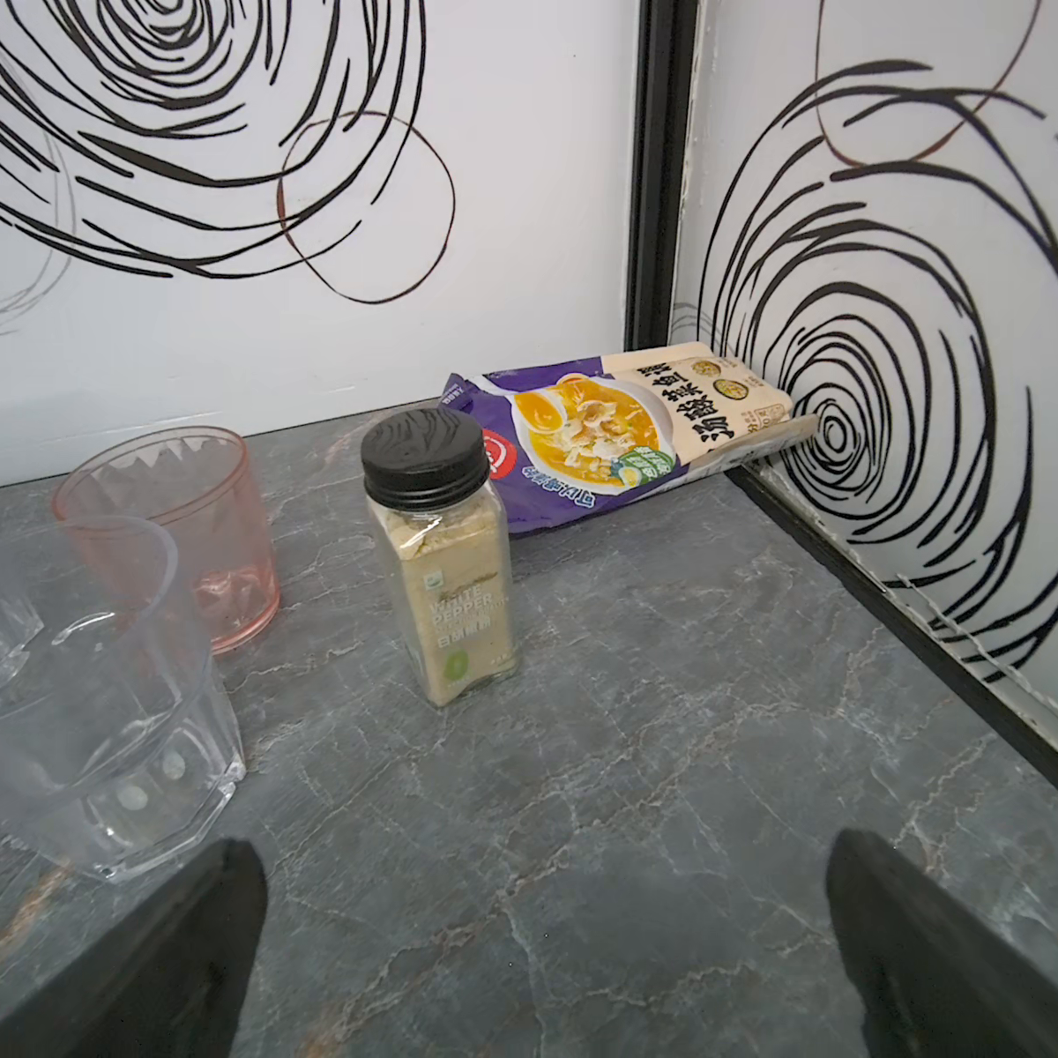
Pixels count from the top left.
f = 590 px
Question: What is the longest measurement of the small bottle? Report lengths in inches. Tell me briefly.
Answer: 4.2 inches end to end.

Question: width of the small bottle? Report lengths in inches. Answer in a sentence.
Answer: It measures about 1.7 inches.

Question: depth from camera for the small bottle
Report lengths in inches. Answer in a sentence.
Answer: I'd say 7.5 inches.

